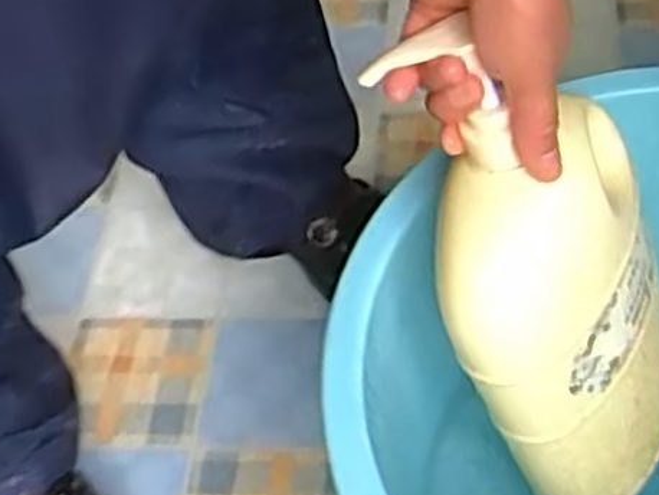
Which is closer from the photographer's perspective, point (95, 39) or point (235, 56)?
point (95, 39)

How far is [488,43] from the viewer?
36.9 cm

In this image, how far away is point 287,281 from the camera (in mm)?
752

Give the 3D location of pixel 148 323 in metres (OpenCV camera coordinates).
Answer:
(-0.133, 0.058, 0.743)

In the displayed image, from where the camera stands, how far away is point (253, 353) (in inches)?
28.22

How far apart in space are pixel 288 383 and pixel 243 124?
0.610 ft

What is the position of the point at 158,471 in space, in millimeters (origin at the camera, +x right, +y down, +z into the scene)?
(-115, 154, 671)

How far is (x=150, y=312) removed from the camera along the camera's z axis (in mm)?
758

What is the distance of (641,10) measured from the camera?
899mm

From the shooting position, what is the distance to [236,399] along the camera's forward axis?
0.695 m

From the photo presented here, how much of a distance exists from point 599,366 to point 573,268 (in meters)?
0.060

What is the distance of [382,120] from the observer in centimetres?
83.2

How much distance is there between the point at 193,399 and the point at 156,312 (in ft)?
0.293

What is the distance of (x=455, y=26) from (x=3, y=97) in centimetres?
22.0

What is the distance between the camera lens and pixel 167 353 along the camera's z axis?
2.373ft

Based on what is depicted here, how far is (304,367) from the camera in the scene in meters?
0.696

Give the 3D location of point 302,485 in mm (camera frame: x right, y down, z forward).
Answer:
(-17, 161, 643)

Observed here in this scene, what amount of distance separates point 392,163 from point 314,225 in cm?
16.1

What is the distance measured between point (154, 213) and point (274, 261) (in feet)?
0.361
